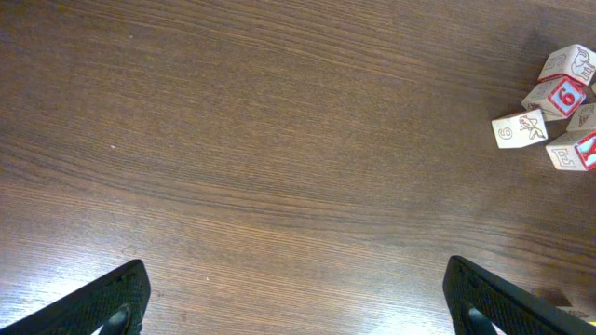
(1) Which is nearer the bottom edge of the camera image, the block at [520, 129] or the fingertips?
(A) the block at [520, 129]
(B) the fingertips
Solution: B
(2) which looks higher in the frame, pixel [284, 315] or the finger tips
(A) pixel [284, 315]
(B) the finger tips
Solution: B
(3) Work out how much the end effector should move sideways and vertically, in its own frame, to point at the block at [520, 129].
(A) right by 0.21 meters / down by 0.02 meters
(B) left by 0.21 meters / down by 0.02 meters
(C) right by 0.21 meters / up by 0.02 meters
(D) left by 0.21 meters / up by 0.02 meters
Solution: A
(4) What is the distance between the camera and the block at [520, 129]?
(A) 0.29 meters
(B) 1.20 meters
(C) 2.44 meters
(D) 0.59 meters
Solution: A
